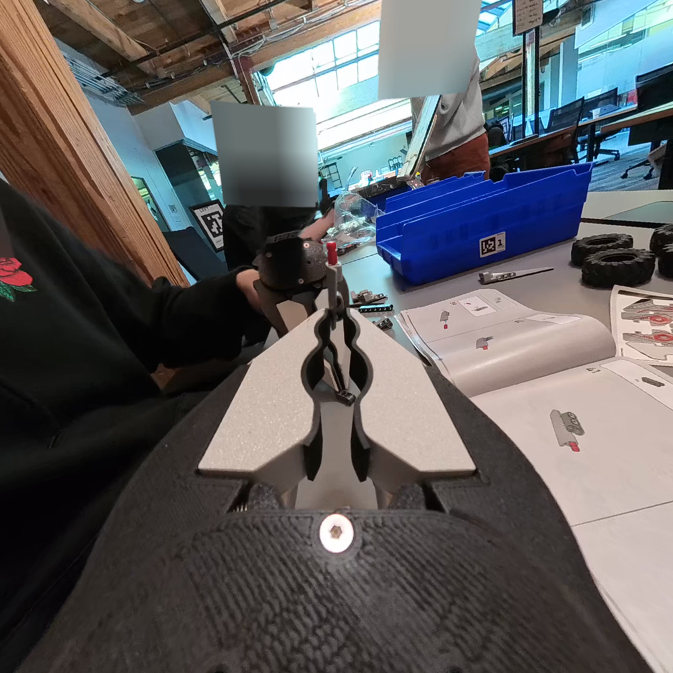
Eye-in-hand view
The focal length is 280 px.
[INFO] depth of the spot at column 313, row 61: 4.69 m
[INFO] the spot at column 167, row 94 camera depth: 4.05 m
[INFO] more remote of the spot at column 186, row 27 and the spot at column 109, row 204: The spot at column 186, row 27
